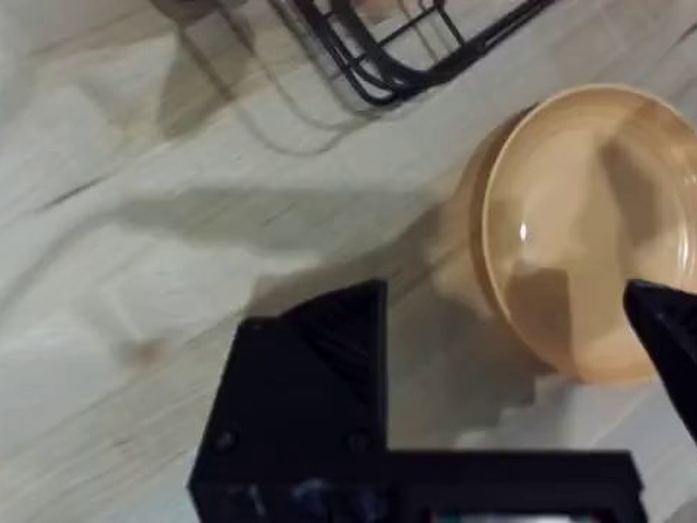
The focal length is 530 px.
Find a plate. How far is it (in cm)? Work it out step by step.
Pixel: (610, 225)
Edge pixels: (519, 338), (678, 113)
Span in the image = sqrt((678 - 519)**2 + (338 - 113)**2) = 276 px
True span ~ 17.4 cm
Distance = focal length * true span / span in the image = 530 * 17.4 / 276 = 33.4 cm
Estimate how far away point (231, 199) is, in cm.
27.7
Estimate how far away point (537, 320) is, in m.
0.318
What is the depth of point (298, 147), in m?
0.289
